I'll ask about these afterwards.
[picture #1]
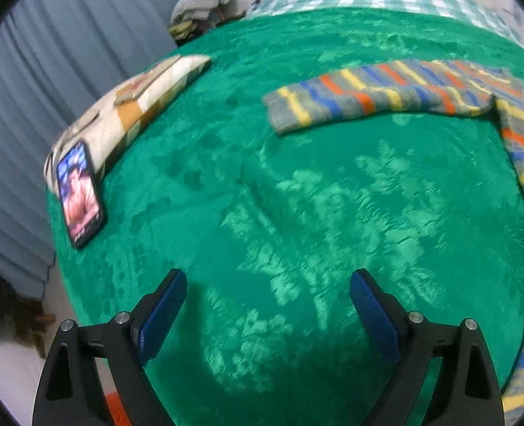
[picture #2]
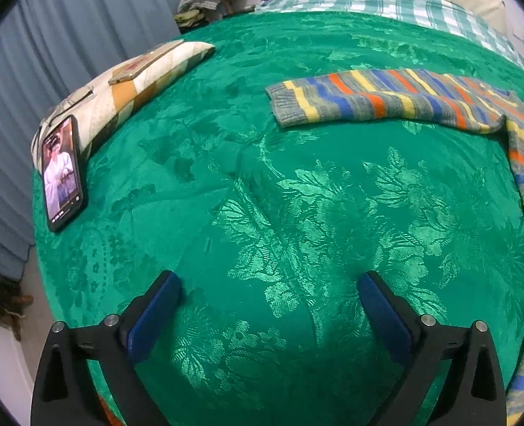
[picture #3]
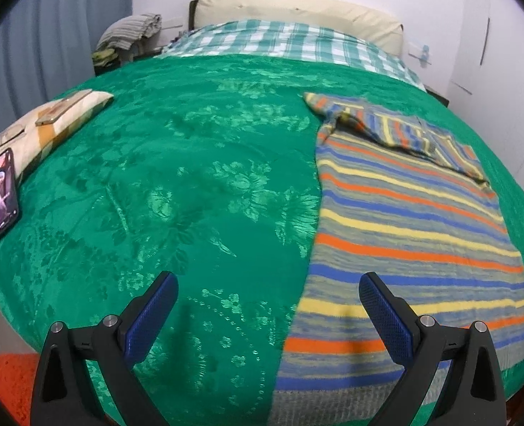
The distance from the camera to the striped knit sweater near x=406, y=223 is 19 cm.
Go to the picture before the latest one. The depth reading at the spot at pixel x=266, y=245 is 12 cm.
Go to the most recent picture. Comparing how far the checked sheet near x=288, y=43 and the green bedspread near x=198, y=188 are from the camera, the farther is the checked sheet.
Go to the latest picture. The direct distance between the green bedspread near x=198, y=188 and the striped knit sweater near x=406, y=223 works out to 21 cm.
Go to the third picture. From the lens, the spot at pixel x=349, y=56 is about 94 cm away.
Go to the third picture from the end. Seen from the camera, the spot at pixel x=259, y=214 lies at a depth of 14 cm.
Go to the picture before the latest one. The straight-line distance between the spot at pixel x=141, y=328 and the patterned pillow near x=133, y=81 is 34 cm.
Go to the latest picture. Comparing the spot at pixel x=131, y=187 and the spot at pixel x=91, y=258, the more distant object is the spot at pixel x=131, y=187.
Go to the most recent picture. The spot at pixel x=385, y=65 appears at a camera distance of 99 cm.
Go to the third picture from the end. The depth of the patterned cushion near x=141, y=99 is 29 cm.
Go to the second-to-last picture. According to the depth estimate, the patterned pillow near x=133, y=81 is 25 cm from the camera.
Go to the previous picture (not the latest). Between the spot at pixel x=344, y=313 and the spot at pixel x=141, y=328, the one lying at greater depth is the spot at pixel x=344, y=313.
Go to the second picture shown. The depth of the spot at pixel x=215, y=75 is 27 cm.
